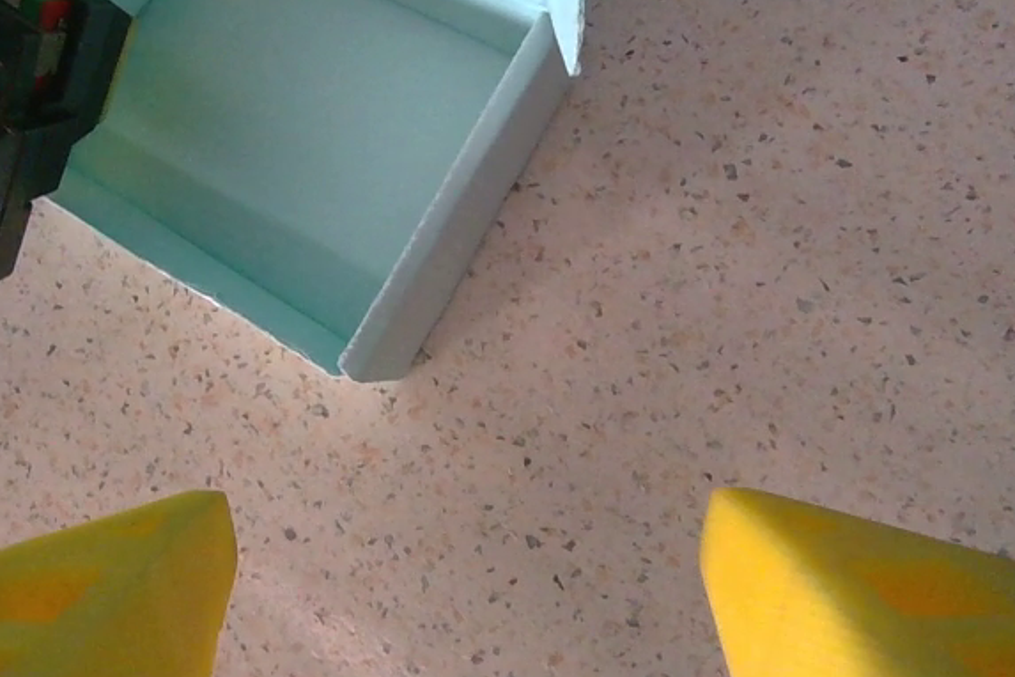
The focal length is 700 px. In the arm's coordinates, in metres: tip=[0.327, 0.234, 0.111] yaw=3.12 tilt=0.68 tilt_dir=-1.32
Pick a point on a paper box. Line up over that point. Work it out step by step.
Paper box: pixel (296, 137)
Spot straight below the gripper: (542, 461)
Error right in the image ~ -0.073 m
Error up in the image ~ 0.098 m
Image right, in the arm's axes = (cos(yaw), sin(yaw)) = (cos(3.12), sin(3.12)) = (-1.000, 0.022)
Image up, in the arm's axes = (-sin(yaw), cos(yaw)) = (-0.022, -1.000)
Move = error right * image right + error up * image up = -0.073 * (-1.000, 0.022) + 0.098 * (-0.022, -1.000) = (0.071, -0.100) m
Goal = tip + move = (0.327, 0.234) + (0.071, -0.100) = (0.398, 0.134) m
Length of the move = sqrt(0.071**2 + (-0.100)**2) = 0.123 m
Lined up to begin with (within 0.02 m)? 0.123 >= 0.02, so no
